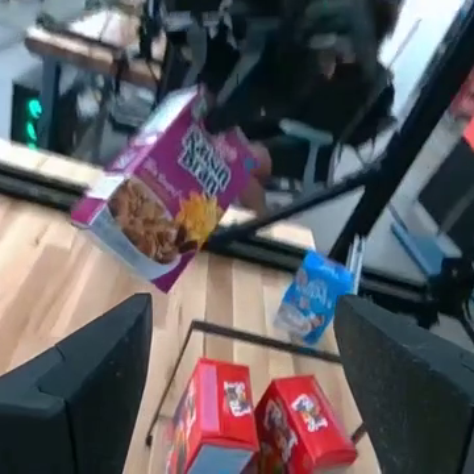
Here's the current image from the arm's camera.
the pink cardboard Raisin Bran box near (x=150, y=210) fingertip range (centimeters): 17.3
